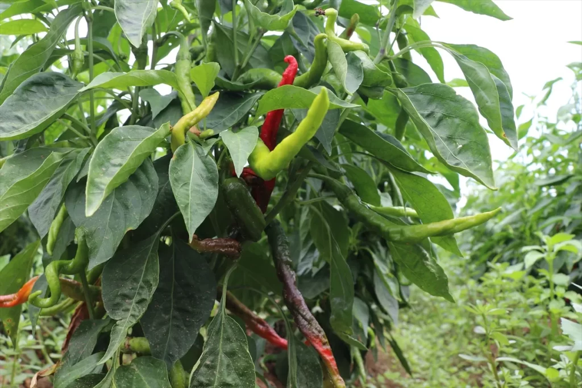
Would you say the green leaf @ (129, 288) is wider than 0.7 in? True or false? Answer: true
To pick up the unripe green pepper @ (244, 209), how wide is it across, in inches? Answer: 0.9
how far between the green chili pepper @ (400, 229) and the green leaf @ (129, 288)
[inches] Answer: 9.4
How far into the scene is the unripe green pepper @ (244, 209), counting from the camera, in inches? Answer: 21.6
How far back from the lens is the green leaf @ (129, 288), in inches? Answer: 20.6
